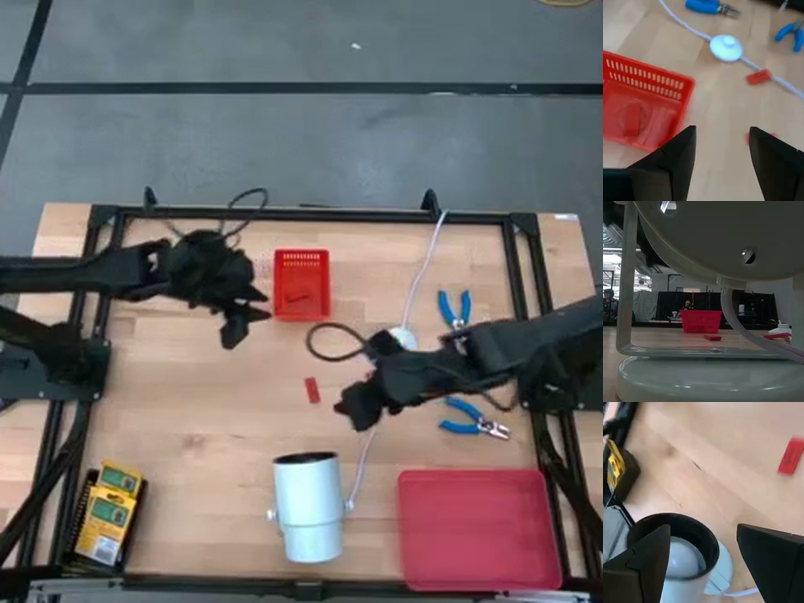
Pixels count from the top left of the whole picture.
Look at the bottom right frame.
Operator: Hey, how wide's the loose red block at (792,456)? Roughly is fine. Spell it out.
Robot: Two centimetres.
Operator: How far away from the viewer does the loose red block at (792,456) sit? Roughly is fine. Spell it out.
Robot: Twenty-five centimetres.
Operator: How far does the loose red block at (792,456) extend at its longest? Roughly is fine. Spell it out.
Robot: Five centimetres.
